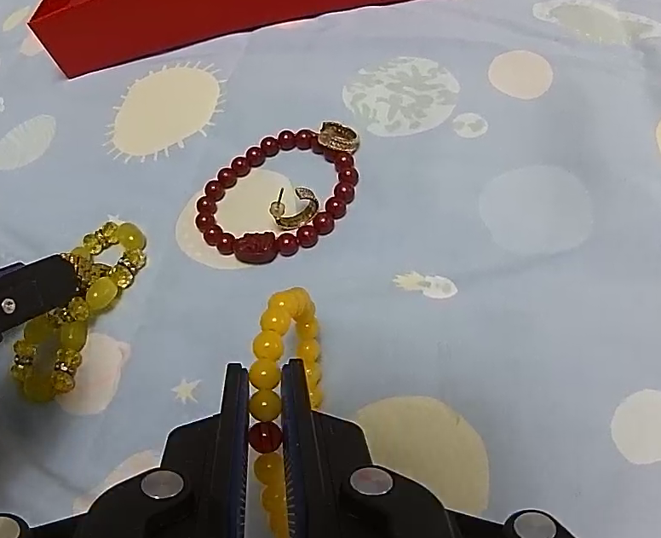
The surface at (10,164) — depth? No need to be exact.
26 cm
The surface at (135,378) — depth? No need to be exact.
18 cm
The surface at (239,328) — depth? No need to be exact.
18 cm
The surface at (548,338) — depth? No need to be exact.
16 cm
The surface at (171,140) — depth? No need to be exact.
24 cm
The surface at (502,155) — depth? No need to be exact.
19 cm
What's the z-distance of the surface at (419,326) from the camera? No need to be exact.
17 cm
